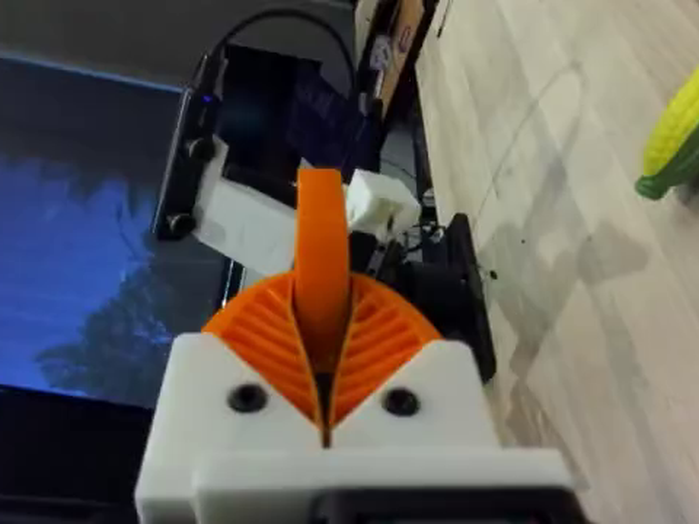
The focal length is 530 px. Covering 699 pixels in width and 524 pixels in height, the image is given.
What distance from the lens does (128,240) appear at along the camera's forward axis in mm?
2735

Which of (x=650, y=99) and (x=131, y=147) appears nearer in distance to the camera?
(x=650, y=99)

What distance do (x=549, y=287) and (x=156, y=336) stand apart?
2390 mm

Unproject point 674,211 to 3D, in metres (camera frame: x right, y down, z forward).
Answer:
(0.185, -0.029, 0.317)

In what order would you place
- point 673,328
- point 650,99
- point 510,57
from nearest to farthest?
point 673,328, point 650,99, point 510,57

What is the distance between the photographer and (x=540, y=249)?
448mm

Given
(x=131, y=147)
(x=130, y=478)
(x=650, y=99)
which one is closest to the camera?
(x=650, y=99)

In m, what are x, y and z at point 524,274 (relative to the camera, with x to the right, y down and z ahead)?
(0.149, 0.010, 0.467)

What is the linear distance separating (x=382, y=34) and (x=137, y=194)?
1.869 metres

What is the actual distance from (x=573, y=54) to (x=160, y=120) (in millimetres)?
3192

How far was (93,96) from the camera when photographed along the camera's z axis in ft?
10.443

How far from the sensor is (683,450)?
283 mm

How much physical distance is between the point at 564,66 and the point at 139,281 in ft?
8.284

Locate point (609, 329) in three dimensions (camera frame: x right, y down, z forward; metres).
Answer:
(0.165, 0.043, 0.352)

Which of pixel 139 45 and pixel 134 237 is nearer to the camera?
pixel 134 237

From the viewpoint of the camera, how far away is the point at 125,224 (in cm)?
278.0

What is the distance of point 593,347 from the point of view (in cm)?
36.5

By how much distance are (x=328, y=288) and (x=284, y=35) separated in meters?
2.806

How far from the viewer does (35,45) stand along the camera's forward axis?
123.35 inches

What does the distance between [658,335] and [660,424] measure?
0.048 metres

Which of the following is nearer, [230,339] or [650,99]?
[230,339]

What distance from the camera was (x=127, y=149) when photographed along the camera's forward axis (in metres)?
3.047

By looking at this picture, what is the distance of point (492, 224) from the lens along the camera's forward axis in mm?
544
